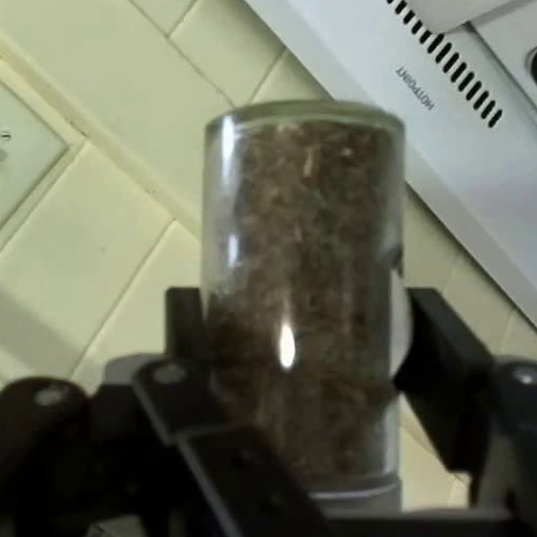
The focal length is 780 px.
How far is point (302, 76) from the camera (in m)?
0.660
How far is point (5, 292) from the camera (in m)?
0.489
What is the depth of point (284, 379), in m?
0.146
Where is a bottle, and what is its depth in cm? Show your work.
Location: (304, 264)
Edge pixels: (202, 304), (405, 304)
Size in pixels = 405 − 202 = 203 px
Actual size ≈ 4.0 cm
Distance = focal length × actual size ÷ size in pixels = 780 × 4.0 ÷ 203 = 15.4 cm
